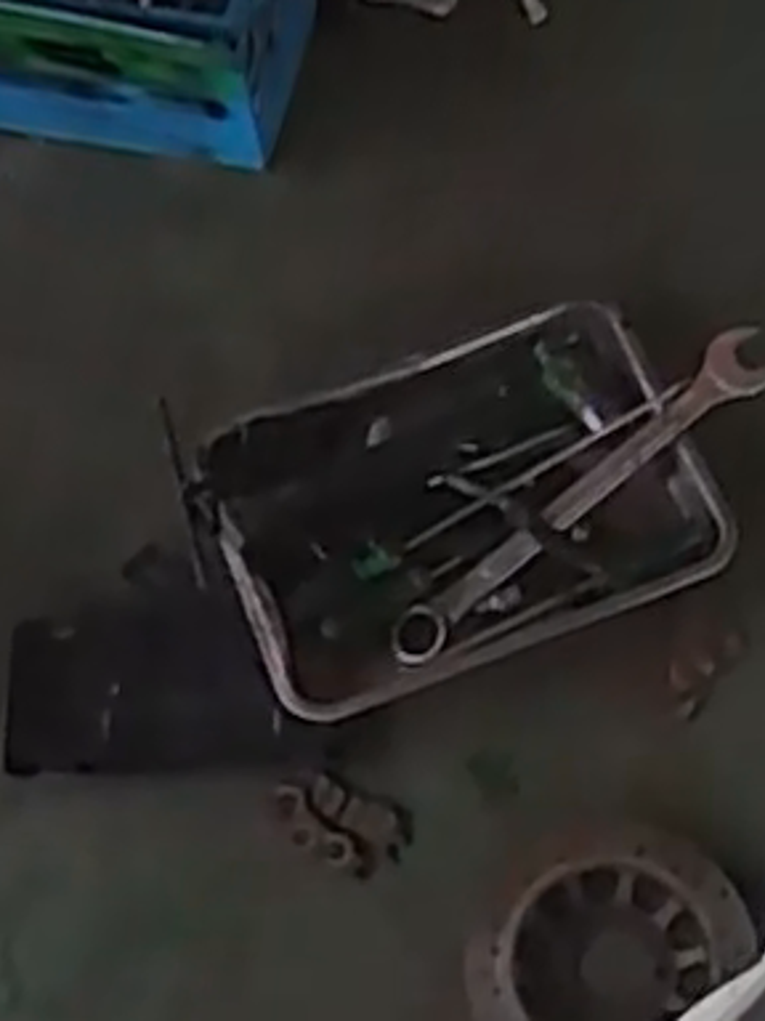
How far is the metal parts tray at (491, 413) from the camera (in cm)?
141.7
